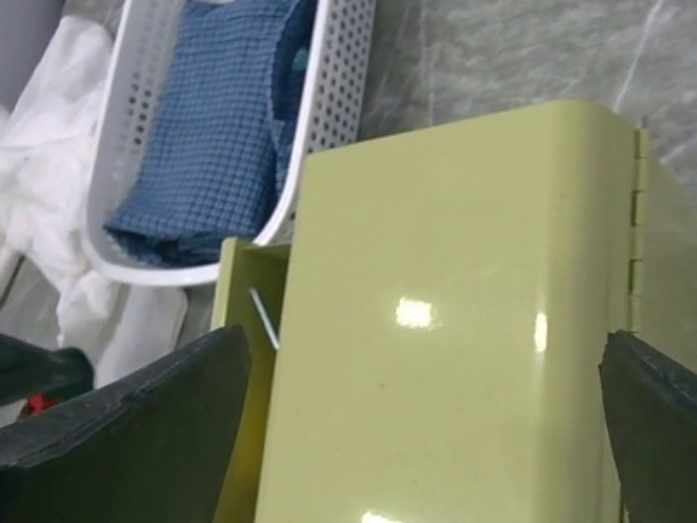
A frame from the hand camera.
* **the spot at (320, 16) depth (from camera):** 47 cm
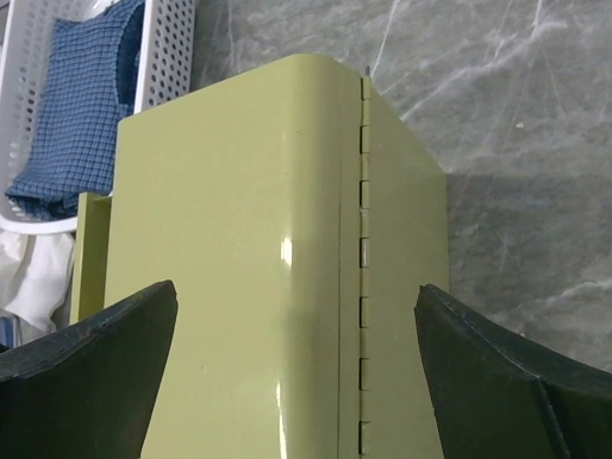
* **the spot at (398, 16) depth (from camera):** 40 cm
